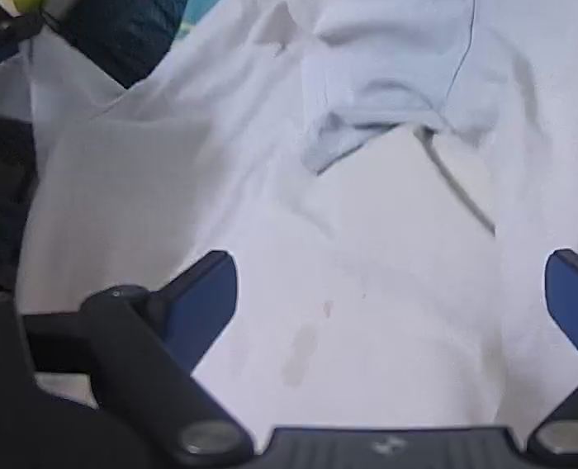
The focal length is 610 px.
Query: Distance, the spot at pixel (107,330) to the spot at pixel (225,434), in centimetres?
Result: 3.1cm.
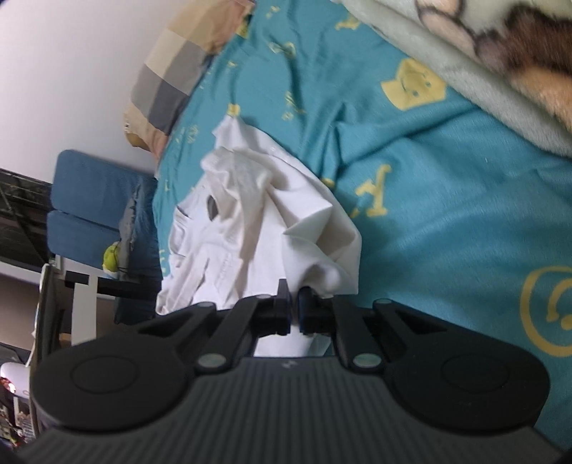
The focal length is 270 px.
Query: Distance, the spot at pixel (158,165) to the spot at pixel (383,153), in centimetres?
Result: 90.9cm.
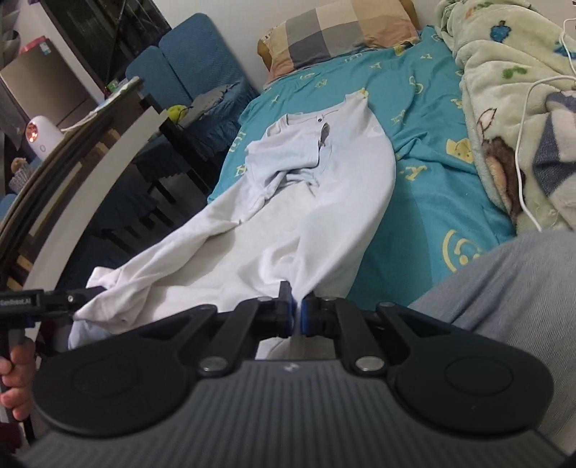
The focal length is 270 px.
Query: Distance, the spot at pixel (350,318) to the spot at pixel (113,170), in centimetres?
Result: 90.1cm.
